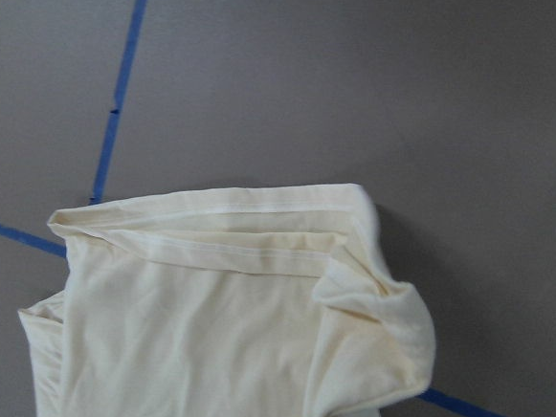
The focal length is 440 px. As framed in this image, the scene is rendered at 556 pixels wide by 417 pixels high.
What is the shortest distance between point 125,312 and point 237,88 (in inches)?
7.64

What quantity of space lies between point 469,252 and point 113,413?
29.6 centimetres

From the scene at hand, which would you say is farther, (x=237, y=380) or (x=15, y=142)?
(x=15, y=142)

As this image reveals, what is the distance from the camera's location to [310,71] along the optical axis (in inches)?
12.64

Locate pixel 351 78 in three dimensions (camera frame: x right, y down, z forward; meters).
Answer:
(0.052, -0.092, 0.314)

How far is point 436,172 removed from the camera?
302 mm

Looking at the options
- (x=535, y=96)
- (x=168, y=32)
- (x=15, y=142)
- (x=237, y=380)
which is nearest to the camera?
(x=535, y=96)

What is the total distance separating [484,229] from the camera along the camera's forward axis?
11.63 inches

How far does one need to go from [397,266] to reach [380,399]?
11.6 cm

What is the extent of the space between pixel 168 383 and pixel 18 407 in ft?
0.542

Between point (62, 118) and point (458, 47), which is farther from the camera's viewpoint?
point (62, 118)

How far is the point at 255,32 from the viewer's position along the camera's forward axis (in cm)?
33.0

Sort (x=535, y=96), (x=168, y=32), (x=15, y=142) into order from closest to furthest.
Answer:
1. (x=535, y=96)
2. (x=168, y=32)
3. (x=15, y=142)

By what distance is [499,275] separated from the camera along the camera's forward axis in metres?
0.294

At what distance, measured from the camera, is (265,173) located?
331 mm

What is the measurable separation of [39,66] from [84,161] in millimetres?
89

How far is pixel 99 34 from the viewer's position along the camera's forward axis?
35.8cm

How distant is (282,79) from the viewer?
12.84 inches

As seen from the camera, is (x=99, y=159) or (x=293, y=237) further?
(x=99, y=159)

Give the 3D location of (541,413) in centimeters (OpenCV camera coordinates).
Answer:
(17.4, 13.6, 29.1)

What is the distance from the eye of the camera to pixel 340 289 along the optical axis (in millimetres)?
266

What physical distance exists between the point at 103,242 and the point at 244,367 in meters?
0.147

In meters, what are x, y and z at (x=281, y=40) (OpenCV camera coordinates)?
(0.003, -0.124, 0.326)
